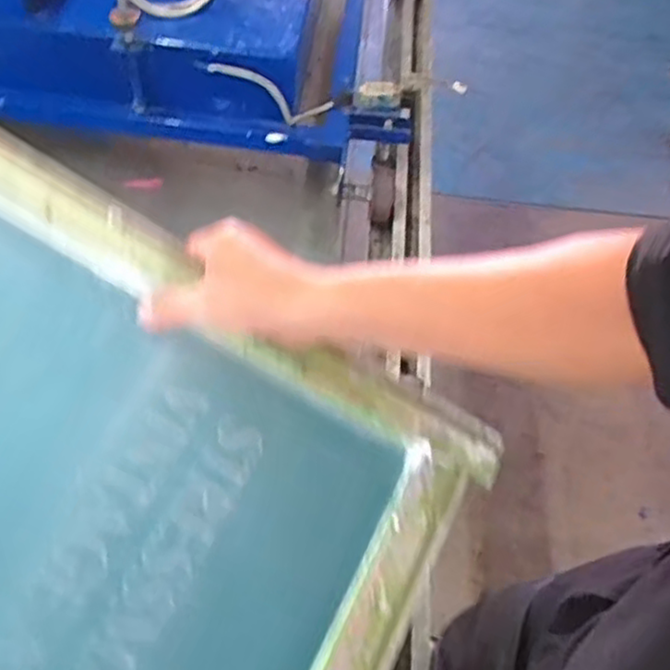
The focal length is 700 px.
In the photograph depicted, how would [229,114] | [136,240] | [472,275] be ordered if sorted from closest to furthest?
[472,275] < [136,240] < [229,114]

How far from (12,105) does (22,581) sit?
2.200 ft

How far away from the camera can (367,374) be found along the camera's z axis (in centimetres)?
53.4

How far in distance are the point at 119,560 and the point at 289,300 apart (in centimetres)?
20.5

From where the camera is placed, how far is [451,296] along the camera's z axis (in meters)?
0.451

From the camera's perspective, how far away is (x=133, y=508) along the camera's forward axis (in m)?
0.475

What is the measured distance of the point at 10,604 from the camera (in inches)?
17.38

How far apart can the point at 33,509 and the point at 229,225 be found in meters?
0.235

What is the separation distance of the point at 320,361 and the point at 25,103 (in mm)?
623

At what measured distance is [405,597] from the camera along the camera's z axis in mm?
484

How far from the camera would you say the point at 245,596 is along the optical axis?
1.572 feet

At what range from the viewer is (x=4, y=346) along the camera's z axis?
0.484m

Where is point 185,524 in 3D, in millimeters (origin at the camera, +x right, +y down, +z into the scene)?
(-102, 128, 480)

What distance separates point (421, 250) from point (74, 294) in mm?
505

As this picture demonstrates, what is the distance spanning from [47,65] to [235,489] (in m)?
0.644

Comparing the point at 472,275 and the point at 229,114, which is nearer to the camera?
the point at 472,275

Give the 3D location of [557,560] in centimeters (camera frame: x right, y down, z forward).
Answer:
(48.6, 49.1, 155.0)

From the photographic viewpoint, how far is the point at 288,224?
1.026m

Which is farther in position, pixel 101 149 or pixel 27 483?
pixel 101 149

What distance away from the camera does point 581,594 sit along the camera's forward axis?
1.807 ft

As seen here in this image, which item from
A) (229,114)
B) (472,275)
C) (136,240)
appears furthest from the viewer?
(229,114)

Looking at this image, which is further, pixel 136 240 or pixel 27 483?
pixel 136 240

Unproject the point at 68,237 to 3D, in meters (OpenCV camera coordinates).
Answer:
(-0.198, -0.073, 0.520)
